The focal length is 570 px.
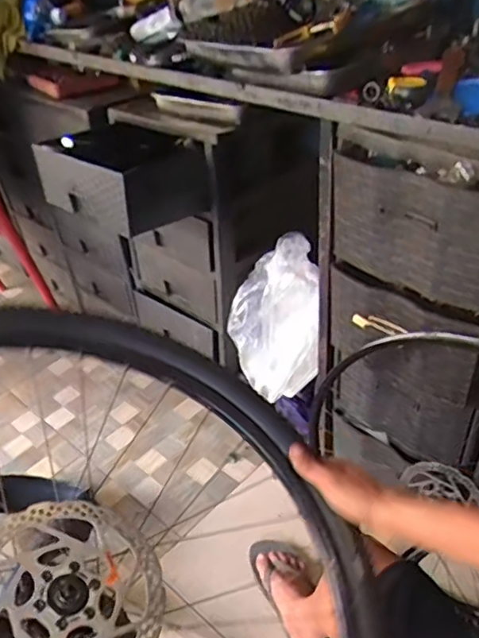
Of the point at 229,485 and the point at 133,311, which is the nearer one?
the point at 229,485

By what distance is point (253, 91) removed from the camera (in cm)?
97.5

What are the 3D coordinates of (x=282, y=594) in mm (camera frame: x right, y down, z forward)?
(85, 547, 1077)

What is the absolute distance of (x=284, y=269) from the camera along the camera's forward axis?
4.111 feet

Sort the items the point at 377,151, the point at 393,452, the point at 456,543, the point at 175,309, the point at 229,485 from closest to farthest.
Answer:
the point at 456,543
the point at 377,151
the point at 393,452
the point at 229,485
the point at 175,309

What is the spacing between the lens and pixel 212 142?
1.16 meters

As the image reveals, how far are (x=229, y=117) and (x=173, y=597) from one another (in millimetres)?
997

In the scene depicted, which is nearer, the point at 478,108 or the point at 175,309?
the point at 478,108

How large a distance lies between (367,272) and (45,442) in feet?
3.48

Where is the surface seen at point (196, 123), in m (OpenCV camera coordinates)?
(-0.088, -0.397, 1.206)

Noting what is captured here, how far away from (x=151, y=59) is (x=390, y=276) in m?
0.59

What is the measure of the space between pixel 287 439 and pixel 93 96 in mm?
1121

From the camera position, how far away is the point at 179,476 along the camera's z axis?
1.43 m

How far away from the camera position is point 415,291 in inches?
37.36

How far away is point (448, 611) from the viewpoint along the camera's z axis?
1.956 ft

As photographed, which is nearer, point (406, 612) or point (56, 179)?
point (406, 612)

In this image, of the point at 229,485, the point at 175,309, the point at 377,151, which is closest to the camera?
the point at 377,151

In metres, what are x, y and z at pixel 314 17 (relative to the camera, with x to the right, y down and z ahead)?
(0.127, -0.502, 0.999)

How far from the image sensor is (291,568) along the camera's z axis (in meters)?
1.14

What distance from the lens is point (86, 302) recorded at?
1.92m

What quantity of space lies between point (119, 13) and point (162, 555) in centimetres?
132.2

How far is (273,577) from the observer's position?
3.671 ft

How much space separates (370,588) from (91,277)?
4.720 ft
